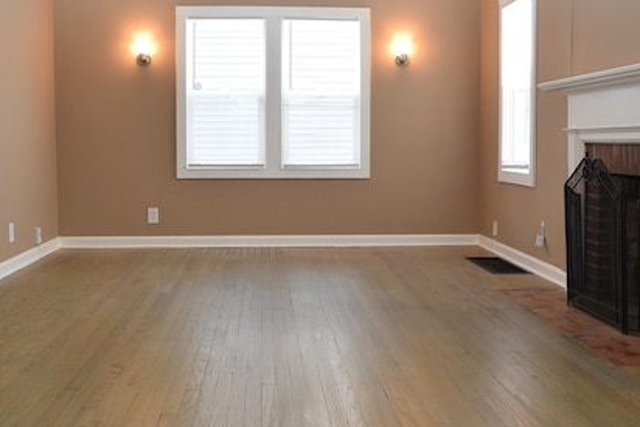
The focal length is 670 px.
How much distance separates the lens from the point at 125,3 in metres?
6.41

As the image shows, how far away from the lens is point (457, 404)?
276 centimetres

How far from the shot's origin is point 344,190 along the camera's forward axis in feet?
22.1

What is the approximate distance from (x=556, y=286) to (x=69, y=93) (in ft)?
15.5

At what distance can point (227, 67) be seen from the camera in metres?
6.50

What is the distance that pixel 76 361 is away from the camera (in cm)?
325

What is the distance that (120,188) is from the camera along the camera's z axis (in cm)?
655

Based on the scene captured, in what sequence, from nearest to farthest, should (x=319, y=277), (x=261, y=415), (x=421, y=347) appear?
(x=261, y=415) → (x=421, y=347) → (x=319, y=277)

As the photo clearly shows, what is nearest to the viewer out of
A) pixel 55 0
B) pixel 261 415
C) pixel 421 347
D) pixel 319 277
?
pixel 261 415

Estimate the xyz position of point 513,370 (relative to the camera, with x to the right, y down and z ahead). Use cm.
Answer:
(89, 72, 317)

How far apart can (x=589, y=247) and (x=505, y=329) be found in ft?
2.79

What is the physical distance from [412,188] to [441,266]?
1.25 meters

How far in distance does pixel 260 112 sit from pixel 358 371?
12.7ft

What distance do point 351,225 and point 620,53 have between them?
3265 mm

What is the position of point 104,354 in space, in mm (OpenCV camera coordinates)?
(-1070, 701, 3354)

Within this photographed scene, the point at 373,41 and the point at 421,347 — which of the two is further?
the point at 373,41

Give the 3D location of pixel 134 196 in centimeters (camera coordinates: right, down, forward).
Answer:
(-182, -17, 657)

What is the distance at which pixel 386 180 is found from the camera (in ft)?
22.1

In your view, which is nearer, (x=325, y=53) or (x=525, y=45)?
(x=525, y=45)

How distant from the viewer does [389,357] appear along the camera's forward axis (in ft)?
11.0

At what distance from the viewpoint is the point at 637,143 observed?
383 centimetres

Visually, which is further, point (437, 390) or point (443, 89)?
point (443, 89)

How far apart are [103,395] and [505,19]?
15.7 ft
